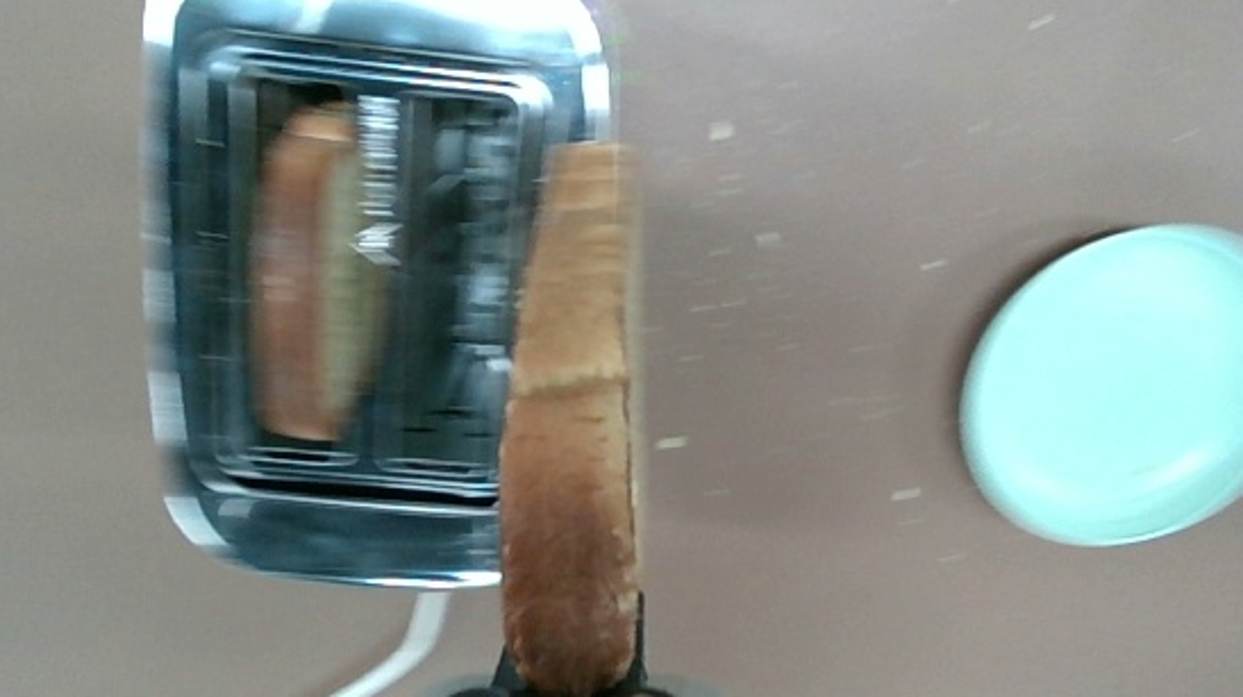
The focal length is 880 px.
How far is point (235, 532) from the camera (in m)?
0.331
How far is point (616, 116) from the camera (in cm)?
47.5
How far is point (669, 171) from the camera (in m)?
0.485
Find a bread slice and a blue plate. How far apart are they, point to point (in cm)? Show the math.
Bread slice: pixel (569, 496), depth: about 11.3 cm
Blue plate: pixel (1139, 382), depth: about 52.9 cm
Gap in the image plane: about 31.5 cm
Depth gap = 52.9 - 11.3 = 41.6 cm
Total distance = sqrt(gap in the image plane^2 + depth gap^2) = sqrt(31.5^2 + 41.6^2) = 52.2 cm
